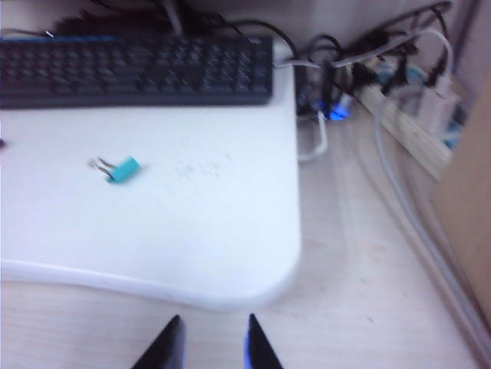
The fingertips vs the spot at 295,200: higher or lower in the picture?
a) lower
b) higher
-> a
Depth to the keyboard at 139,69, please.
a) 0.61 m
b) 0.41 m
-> b
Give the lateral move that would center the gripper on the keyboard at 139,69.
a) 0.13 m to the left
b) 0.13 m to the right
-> a
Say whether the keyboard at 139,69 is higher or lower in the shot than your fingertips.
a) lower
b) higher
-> b
